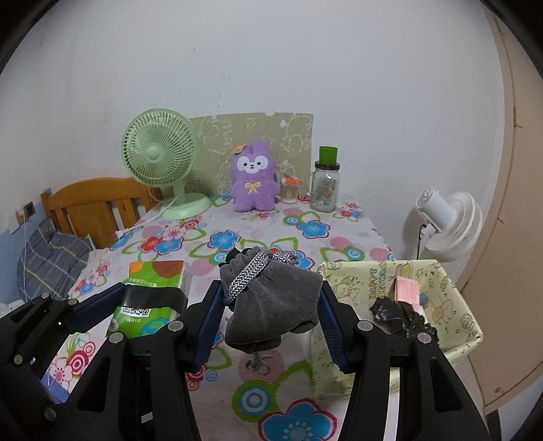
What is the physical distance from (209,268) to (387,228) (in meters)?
0.73

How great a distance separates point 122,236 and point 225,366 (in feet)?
1.58

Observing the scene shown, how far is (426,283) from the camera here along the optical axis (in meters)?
0.25

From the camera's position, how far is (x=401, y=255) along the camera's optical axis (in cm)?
84.8

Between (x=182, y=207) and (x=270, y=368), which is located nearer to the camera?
(x=270, y=368)

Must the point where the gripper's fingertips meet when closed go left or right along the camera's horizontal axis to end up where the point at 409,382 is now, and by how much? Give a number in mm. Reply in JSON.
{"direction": "right", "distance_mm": 50}

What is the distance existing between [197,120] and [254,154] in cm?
23.7

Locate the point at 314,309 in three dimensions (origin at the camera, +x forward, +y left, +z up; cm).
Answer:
(9.5, -2.1, -3.7)

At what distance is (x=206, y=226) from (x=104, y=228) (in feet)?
2.18

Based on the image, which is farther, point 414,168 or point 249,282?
point 414,168

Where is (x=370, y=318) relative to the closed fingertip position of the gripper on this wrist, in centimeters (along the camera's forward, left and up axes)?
(8.9, -12.0, -6.7)

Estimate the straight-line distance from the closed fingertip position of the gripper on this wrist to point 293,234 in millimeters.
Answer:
370

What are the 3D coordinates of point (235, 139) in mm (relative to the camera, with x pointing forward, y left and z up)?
(635, 114, 305)

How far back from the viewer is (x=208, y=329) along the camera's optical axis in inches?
3.20

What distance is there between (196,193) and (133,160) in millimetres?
274

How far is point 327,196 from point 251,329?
0.53 meters

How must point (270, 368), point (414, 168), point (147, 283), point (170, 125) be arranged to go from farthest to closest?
point (414, 168), point (170, 125), point (270, 368), point (147, 283)

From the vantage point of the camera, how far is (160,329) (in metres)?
0.07

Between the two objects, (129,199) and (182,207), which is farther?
(129,199)

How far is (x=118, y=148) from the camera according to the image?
0.62 metres

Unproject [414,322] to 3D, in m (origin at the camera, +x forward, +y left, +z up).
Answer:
(0.182, -0.166, -0.103)

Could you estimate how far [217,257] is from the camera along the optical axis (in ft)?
1.38

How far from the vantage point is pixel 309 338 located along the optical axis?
0.26 meters

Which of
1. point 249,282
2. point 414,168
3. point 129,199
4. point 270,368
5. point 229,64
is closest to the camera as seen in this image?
point 249,282

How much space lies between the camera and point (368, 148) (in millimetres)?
625

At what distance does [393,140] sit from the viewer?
59.8 cm

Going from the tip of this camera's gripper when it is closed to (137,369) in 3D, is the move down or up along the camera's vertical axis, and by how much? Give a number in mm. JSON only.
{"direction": "down", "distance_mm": 21}
